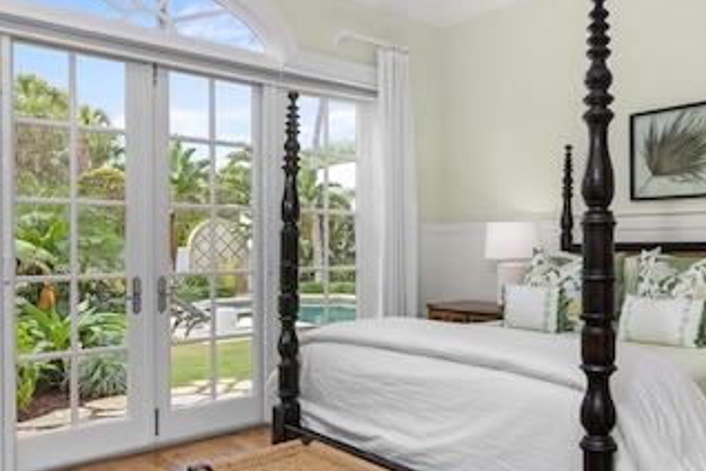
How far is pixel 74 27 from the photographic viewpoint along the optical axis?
3657mm

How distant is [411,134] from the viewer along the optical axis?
16.1 ft

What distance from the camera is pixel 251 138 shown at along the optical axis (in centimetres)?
437

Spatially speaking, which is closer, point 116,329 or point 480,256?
point 116,329

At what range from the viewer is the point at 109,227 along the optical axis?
390 cm

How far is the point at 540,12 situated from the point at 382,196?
164 centimetres

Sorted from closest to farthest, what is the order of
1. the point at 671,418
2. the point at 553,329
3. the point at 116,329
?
1. the point at 671,418
2. the point at 553,329
3. the point at 116,329

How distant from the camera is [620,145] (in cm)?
399

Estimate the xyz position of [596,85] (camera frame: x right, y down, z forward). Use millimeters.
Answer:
(645, -395, 1747)

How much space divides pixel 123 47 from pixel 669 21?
9.95 ft

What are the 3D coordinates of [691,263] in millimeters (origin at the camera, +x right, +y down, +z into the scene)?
(1695, 138, 3234)

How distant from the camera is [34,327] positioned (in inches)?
145

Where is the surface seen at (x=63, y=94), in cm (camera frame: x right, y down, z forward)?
(-149, -73, 378)

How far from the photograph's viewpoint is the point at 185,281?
4135 mm

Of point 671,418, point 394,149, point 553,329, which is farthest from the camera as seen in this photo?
point 394,149

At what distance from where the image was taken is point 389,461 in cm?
242

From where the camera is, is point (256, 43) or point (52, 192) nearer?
point (52, 192)

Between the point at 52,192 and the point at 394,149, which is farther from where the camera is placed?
the point at 394,149

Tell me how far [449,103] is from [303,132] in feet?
4.07

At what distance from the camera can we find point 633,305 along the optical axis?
304cm

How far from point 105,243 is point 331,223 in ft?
4.98

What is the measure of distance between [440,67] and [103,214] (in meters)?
2.74

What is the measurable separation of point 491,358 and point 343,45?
307 cm
